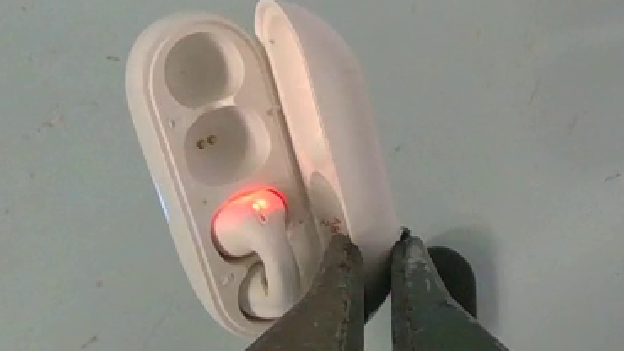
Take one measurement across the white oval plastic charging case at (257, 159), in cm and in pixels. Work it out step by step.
Real size ≈ 4.2 cm
Opposite edges: (159, 193), (373, 120)
Size in the image = √((373 - 159)² + (193 - 120)²) = 226 px
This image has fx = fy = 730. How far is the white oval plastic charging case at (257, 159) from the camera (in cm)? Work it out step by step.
Distance from the camera = focal length × real size / size in the image = 730 × 4.2 / 226 = 13.6 cm
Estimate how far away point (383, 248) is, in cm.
13.3
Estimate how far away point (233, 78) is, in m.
0.139
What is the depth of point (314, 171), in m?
0.137
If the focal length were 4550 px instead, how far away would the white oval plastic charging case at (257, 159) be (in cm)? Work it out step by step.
Distance from the camera = focal length × real size / size in the image = 4550 × 4.2 / 226 = 84.6 cm
